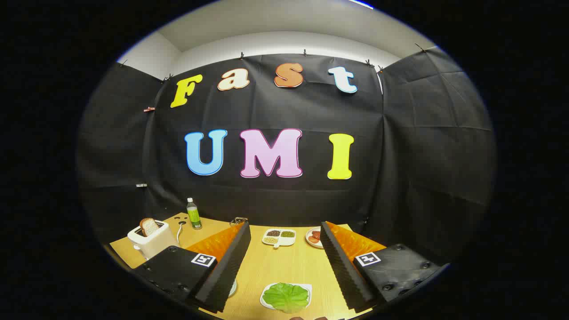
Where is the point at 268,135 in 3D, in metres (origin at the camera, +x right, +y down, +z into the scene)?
(-0.117, -0.204, 0.825)

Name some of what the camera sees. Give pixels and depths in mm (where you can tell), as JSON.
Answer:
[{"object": "wooden table", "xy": [284, 266], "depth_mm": 417}, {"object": "small white tray", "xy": [306, 288]}, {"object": "round plate", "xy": [313, 238], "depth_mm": 612}, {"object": "white divided dish", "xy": [279, 238], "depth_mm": 623}, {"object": "upright bottle", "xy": [193, 214], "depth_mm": 638}, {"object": "white toaster", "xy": [153, 240]}]

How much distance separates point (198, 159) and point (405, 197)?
1357mm

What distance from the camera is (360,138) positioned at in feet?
2.78

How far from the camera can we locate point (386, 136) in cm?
83.6

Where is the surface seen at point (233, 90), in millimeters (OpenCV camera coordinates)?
(-377, -590, 810)

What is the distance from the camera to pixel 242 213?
846 millimetres

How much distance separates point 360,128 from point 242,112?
76.6 cm

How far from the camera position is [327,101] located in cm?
83.2

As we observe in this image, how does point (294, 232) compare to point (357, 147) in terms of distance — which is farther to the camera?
point (357, 147)

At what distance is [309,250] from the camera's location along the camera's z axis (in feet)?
1.73

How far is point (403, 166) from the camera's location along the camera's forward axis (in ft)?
2.37

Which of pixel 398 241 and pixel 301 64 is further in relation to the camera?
pixel 301 64

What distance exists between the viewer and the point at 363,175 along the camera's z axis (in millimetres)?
861

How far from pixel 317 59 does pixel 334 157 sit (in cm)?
88.3

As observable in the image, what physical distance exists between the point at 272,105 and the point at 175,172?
2.852 feet

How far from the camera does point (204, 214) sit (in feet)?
2.79

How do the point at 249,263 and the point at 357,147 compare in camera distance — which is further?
the point at 357,147
